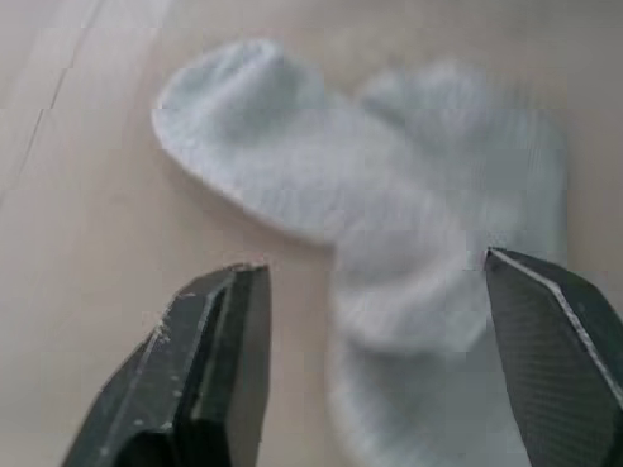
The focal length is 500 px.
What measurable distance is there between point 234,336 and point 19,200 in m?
0.174

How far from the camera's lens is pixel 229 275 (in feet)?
0.261

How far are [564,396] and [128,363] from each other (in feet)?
0.190

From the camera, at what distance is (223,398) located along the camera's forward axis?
0.193ft

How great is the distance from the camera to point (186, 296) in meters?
0.074

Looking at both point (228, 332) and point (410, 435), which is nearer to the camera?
point (228, 332)

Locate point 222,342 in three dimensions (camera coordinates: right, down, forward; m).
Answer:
(-0.012, 0.014, 0.066)

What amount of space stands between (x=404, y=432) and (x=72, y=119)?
0.191 m

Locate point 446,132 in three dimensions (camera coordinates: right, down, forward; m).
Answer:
(0.055, -0.042, 0.205)

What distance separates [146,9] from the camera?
0.881 feet

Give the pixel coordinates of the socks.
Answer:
(388, 239)

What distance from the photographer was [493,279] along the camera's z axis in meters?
0.096

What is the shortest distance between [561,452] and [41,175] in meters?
0.211

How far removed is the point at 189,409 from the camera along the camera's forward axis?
5.7cm

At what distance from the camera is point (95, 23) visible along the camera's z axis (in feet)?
0.865

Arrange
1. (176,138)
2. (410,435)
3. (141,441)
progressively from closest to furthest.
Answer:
(141,441) < (410,435) < (176,138)

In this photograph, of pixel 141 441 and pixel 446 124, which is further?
pixel 446 124

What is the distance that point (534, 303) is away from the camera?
0.076 m
